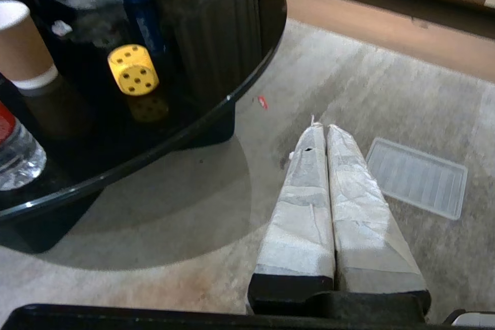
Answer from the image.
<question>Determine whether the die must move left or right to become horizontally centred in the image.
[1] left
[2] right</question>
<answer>2</answer>
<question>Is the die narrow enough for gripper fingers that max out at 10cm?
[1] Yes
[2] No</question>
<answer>1</answer>
